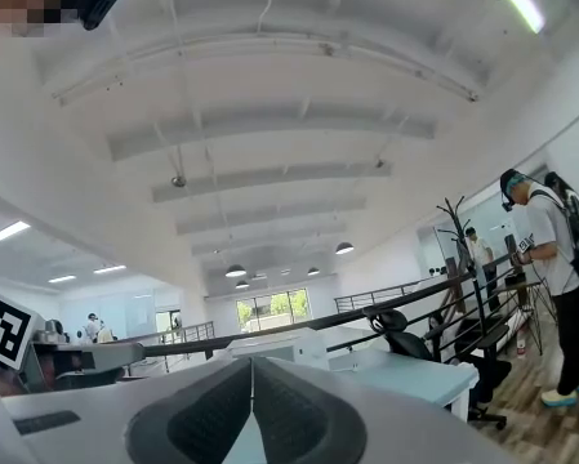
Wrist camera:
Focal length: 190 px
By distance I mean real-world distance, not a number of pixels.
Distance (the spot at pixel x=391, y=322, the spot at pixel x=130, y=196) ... 4.08 m
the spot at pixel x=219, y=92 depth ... 2.18 m
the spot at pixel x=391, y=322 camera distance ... 0.97 m
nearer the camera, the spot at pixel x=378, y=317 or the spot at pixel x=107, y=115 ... The spot at pixel x=378, y=317
